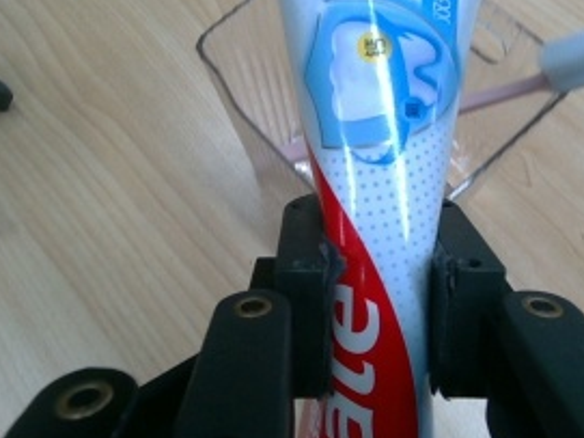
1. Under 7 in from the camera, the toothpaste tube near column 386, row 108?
yes
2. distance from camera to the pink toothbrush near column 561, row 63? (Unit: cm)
I'd say 14.3 cm.
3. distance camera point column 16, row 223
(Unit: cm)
Depth: 27.8 cm.
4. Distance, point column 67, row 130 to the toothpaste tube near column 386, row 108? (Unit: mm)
Around 269 mm, point to point.
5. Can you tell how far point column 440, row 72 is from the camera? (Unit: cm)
Roughly 7.8 cm from the viewpoint.
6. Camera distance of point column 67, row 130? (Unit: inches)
Around 11.7 in.
